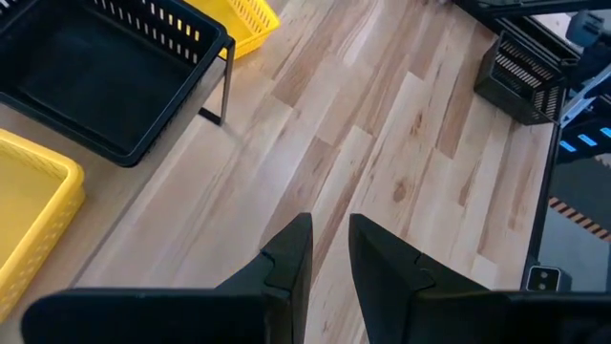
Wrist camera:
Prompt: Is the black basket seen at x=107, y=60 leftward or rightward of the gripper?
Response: left

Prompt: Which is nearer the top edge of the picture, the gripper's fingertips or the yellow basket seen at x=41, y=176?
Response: the yellow basket seen at x=41, y=176

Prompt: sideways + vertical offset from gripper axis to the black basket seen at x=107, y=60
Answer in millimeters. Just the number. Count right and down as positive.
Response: -172, -58

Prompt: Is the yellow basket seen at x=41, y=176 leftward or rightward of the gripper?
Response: left

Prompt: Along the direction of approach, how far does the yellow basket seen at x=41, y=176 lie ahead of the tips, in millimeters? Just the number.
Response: 97

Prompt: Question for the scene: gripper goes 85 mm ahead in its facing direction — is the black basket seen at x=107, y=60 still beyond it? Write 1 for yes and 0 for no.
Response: 1

